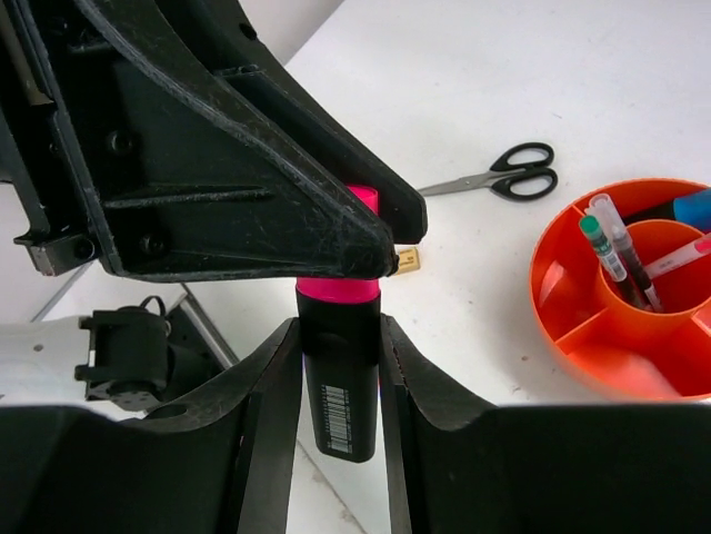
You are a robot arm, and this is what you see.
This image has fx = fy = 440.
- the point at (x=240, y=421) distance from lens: 7.0 cm.
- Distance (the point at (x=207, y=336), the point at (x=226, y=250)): 43.1 cm.
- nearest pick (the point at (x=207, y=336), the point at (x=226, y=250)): The point at (x=226, y=250).
